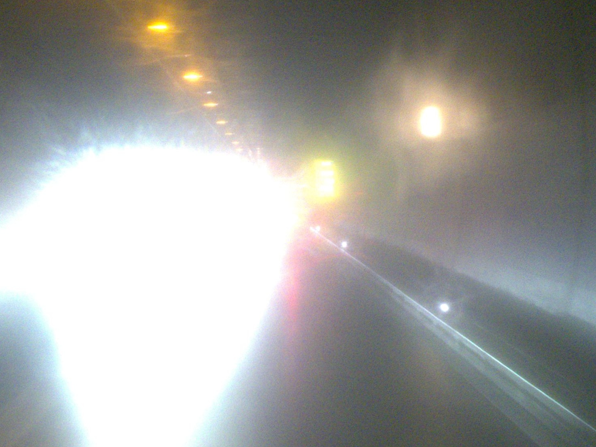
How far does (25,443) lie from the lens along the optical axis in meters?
8.71

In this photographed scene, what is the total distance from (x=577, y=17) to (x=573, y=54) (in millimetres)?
1134

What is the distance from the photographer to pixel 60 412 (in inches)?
391

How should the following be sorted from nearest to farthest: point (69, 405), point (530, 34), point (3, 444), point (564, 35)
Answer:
point (3, 444) < point (69, 405) < point (564, 35) < point (530, 34)

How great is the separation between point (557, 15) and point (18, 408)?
9.13m

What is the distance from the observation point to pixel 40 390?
1089 centimetres

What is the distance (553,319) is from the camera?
1642 centimetres

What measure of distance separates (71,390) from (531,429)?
145 inches

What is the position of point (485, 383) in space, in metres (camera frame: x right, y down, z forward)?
(1.56, 1.32, 11.61)

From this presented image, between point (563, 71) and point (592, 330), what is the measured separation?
377 cm

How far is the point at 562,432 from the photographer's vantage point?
8667 mm

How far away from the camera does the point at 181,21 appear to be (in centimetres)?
2705

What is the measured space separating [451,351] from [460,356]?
0.45 feet

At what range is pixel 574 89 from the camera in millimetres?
16369

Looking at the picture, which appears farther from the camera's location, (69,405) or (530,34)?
(530,34)

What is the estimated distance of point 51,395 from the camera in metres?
10.9

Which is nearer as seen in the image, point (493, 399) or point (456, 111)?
point (493, 399)

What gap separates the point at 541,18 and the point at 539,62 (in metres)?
0.84

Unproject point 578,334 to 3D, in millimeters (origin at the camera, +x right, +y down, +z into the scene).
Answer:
(2932, 1151, 14610)

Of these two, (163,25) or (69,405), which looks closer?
(69,405)

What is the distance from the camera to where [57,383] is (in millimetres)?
11295

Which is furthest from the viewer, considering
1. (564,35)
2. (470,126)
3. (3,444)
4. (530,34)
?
(470,126)

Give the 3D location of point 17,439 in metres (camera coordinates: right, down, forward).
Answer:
(-1.77, 1.35, 8.79)
